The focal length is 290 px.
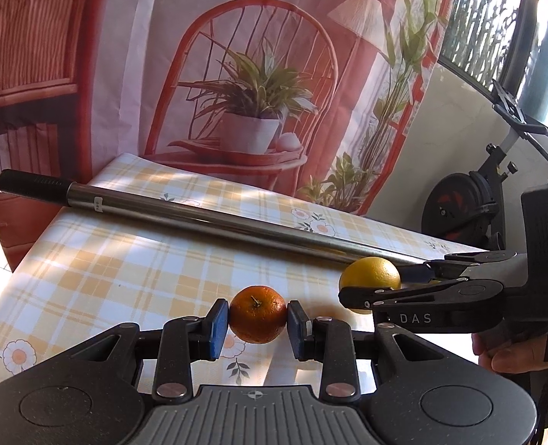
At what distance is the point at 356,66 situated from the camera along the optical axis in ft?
2.063

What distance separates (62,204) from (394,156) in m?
1.049

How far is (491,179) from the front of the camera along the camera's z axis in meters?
1.019

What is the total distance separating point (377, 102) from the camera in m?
0.766

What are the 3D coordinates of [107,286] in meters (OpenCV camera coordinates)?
(-0.141, 0.053, 0.211)

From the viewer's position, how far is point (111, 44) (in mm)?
312

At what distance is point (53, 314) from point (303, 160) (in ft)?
2.206

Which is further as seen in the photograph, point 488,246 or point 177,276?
point 488,246

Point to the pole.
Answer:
(222, 224)

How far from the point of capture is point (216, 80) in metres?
0.461

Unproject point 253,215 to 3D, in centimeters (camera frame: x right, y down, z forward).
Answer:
(-2.7, -0.9, 37.2)

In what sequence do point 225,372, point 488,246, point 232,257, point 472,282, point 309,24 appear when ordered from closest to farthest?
point 472,282 → point 225,372 → point 232,257 → point 309,24 → point 488,246

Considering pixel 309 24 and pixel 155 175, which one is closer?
pixel 155 175

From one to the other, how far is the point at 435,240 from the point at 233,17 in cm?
55.9

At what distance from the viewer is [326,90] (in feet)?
2.055

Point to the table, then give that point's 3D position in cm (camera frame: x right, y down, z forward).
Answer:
(88, 270), at (-16.6, 4.1, 21.6)

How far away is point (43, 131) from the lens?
31.4 centimetres

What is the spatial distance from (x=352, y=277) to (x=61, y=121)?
45.1 centimetres

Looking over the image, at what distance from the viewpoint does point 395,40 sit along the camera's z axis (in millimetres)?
639
